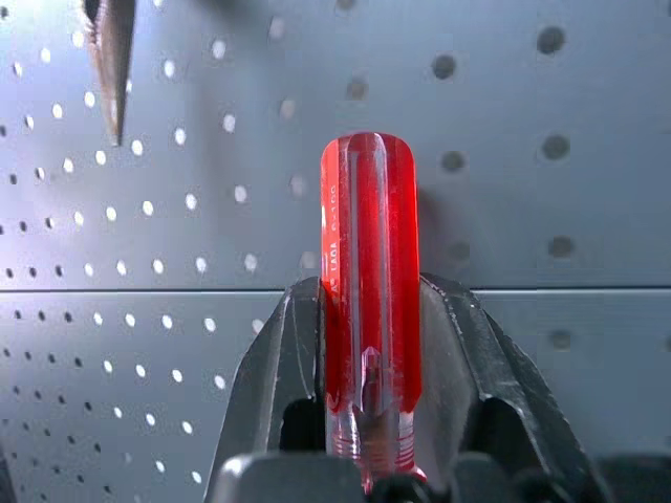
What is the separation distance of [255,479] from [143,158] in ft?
0.498

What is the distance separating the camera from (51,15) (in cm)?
17.2

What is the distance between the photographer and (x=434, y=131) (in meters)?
0.122

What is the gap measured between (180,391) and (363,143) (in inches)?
5.57

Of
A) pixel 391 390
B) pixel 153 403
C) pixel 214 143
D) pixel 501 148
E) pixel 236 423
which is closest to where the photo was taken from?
pixel 236 423

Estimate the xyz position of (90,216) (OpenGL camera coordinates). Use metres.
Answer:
(-0.111, 0.016, -0.186)

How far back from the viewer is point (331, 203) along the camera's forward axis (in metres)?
0.097

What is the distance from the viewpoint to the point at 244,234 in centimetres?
15.5

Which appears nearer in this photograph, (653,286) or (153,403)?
(653,286)

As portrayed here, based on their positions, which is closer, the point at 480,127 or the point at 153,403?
the point at 480,127

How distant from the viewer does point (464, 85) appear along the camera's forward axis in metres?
0.116

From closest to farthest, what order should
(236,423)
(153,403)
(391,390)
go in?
(236,423), (391,390), (153,403)

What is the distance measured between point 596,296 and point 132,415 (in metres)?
0.200

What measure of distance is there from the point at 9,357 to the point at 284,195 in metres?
0.209

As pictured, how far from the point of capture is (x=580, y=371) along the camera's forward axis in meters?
0.120

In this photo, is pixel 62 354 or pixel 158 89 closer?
pixel 158 89

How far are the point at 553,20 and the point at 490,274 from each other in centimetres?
7.0

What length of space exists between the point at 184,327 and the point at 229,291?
0.029 metres

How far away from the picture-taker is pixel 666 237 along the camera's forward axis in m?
0.104

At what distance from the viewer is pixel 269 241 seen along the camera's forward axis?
0.495 ft

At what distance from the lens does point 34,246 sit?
0.685 feet

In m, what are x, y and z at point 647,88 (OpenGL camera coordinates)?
(0.076, 0.040, -0.099)

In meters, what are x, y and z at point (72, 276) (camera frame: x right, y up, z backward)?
(-0.128, -0.011, -0.199)
